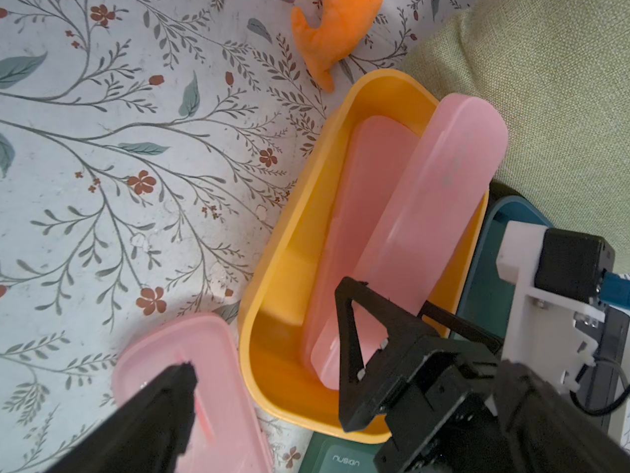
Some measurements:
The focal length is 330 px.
Prompt: Shift the hand to face the translucent pink pencil case @ [462, 145]: how much over and up or down?
1: 71 millimeters to the left / 16 millimeters up
2: 71 millimeters to the right / 16 millimeters up
Response: 2

Prompt: how far left right up down to get on the yellow tub @ [286, 388]
1: 46 millimeters to the left / 124 millimeters up
2: 46 millimeters to the left / 124 millimeters down
3: 46 millimeters to the right / 124 millimeters up
4: 46 millimeters to the right / 124 millimeters down
Response: 2

Prompt: Tell me how far into the scene the translucent pink pencil case @ [462, 145] sits, measured from the camera.
1: 220 millimeters
2: 153 millimeters
Response: 1

Prompt: would 52 millimeters of forward travel leave the gripper short of the yellow tub @ [286, 388]
1: Yes
2: No
Response: 1

